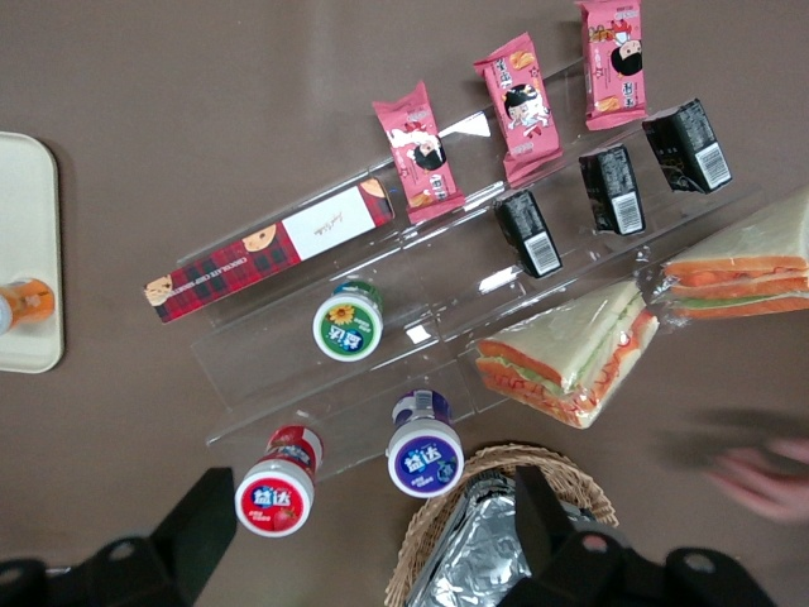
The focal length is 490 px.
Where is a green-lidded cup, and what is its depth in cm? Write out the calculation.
Pixel: (349, 326)
Opposite edges: (327, 299), (376, 347)
Size in pixels = √((376 - 327)² + (347 - 299)²) = 69 px
True size ≈ 5.5 cm
Depth = focal length · true size / size in pixels = 490 · 5.5 / 69 = 39.1 cm
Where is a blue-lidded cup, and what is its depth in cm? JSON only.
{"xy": [426, 459], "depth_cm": 34.7}
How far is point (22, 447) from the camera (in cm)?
58.8
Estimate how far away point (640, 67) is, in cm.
45.0
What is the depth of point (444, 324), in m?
0.554
